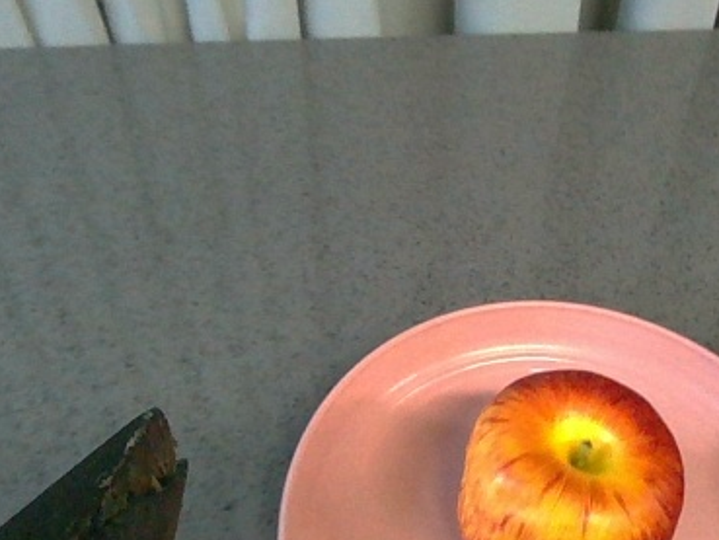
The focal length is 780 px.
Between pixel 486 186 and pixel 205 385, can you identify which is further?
pixel 486 186

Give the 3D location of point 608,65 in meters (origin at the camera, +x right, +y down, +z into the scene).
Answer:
(0.183, -0.150, 0.556)

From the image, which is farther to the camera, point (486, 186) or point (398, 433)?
point (486, 186)

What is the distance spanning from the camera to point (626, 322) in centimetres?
32.4

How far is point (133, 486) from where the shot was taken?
0.087 metres

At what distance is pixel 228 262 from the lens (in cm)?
40.3

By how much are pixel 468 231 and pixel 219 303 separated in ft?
0.447

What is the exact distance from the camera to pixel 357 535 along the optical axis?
0.274m

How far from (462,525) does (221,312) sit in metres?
0.171

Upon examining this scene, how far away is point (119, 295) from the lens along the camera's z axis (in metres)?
0.388

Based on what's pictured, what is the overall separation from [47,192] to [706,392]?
1.195ft

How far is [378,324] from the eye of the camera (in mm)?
366

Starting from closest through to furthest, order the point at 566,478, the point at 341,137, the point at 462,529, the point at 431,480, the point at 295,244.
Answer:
the point at 566,478
the point at 462,529
the point at 431,480
the point at 295,244
the point at 341,137

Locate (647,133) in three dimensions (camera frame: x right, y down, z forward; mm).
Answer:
(186, -88, 488)

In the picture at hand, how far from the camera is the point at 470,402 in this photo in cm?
31.8

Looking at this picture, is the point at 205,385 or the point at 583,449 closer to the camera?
the point at 583,449

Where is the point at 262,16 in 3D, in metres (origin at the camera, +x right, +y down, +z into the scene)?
(-0.070, -0.185, 0.570)

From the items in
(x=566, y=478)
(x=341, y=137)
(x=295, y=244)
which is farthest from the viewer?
(x=341, y=137)

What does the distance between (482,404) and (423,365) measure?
29 millimetres

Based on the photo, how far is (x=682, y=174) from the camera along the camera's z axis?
1.484 ft

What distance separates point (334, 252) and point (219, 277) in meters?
0.060

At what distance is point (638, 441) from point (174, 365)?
205 mm

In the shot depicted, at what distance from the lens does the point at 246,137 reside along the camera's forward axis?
1.618 feet
